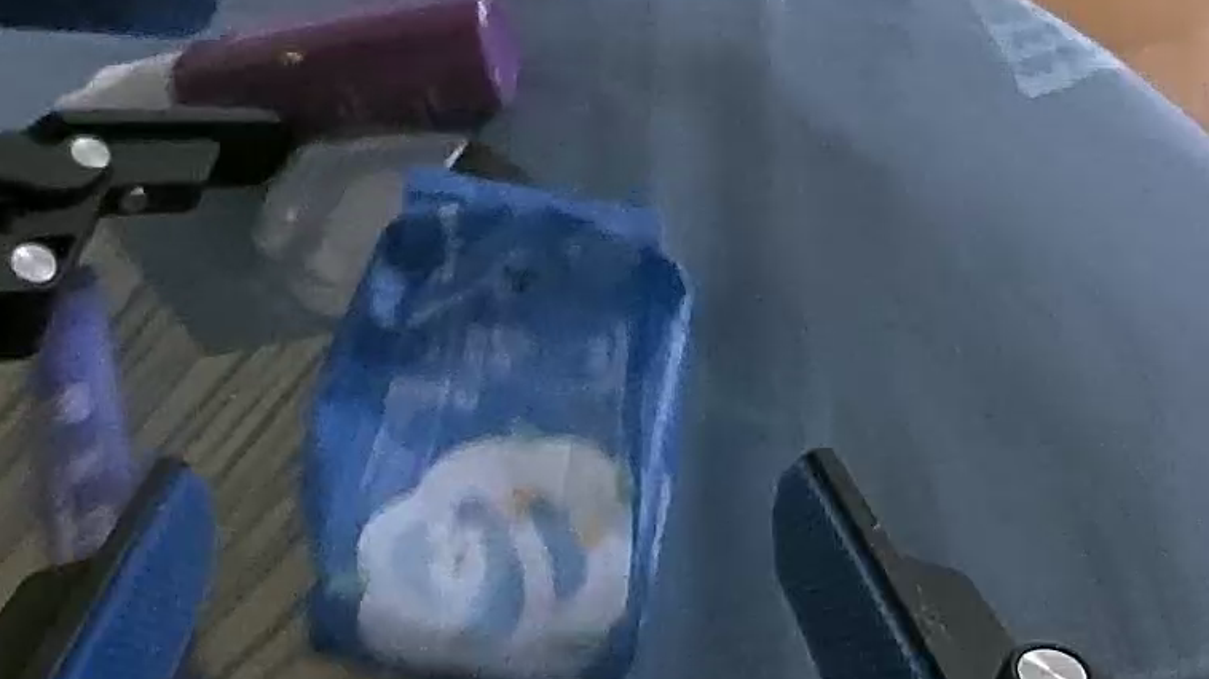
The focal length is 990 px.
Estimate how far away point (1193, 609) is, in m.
0.103
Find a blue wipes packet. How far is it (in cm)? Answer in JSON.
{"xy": [506, 364], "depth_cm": 13.7}
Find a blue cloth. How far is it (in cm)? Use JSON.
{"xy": [1091, 378], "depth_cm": 12.7}
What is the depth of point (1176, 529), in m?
0.110
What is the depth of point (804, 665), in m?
0.120
